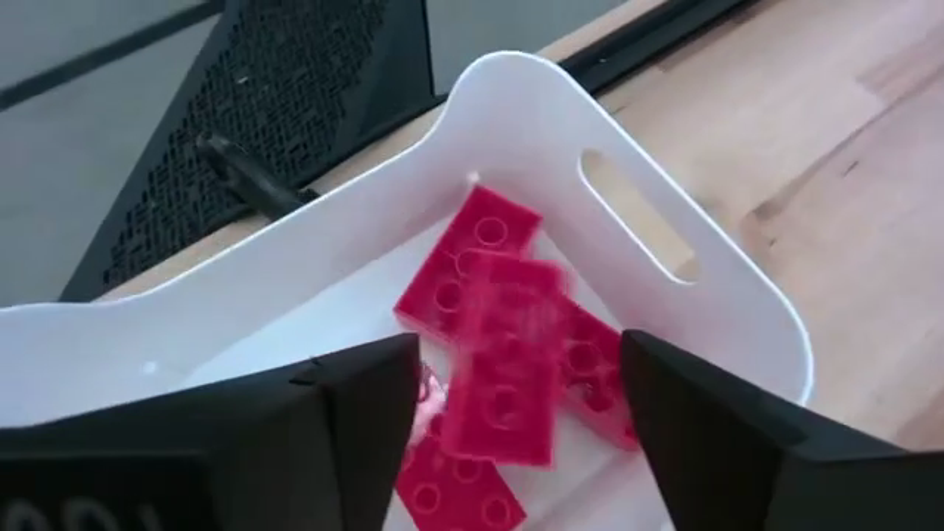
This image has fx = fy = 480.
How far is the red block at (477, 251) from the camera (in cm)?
20.3
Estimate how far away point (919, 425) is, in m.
0.20
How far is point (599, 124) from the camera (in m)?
0.16
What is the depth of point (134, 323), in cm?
14.7
